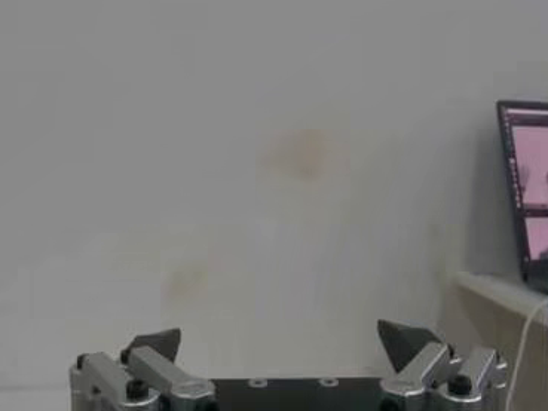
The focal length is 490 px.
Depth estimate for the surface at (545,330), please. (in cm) Roughly 55.5 cm
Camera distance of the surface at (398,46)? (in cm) Roughly 67.4 cm
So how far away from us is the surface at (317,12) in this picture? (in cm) Roughly 65.1 cm
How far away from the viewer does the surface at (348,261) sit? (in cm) Roughly 68.7 cm
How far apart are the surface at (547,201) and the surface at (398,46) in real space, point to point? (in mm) Roughly 284 mm
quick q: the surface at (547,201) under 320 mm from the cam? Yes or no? No
